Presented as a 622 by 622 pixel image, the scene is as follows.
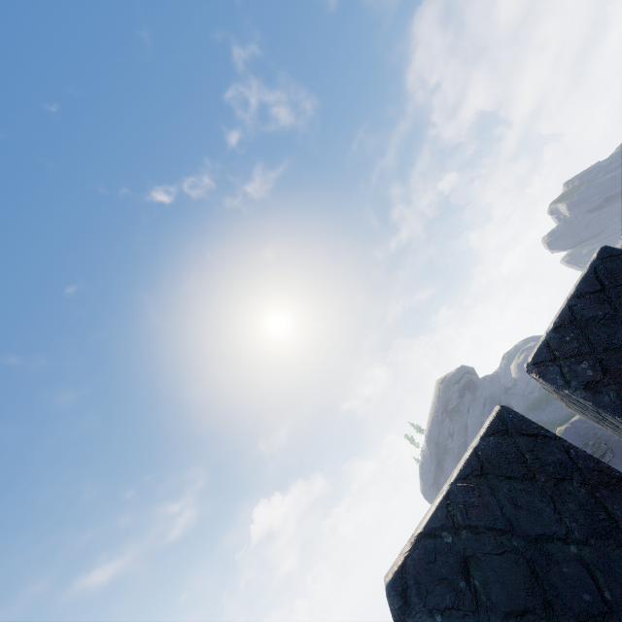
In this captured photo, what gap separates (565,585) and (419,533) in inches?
22.9

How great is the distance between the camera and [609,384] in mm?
2541

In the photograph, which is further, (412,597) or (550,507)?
(550,507)

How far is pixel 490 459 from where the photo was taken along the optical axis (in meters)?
1.72

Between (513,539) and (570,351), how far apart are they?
2001mm

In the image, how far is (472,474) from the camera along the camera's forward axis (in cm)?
165

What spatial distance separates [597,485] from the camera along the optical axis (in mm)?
1622

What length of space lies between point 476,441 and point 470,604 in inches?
31.3

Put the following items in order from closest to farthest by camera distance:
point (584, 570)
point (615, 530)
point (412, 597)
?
point (412, 597) → point (584, 570) → point (615, 530)

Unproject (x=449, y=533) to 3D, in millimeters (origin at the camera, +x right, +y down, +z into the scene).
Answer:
(638, 1024, 1434)

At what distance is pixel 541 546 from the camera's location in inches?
55.1

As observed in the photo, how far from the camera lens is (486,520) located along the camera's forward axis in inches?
58.2

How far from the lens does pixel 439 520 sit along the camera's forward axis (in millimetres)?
1475

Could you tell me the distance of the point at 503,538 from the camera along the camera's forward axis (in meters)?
1.42

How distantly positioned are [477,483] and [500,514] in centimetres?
15

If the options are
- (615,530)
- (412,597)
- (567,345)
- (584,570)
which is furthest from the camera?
(567,345)

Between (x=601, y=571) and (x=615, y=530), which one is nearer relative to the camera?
(x=601, y=571)

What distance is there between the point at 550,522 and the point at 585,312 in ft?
6.78

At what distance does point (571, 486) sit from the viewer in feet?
5.30

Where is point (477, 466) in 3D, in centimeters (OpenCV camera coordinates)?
(91, 84, 169)

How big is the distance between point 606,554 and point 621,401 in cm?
164

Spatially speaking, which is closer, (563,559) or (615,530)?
(563,559)

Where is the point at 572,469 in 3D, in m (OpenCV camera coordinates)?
(1.42, 0.86, 1.69)
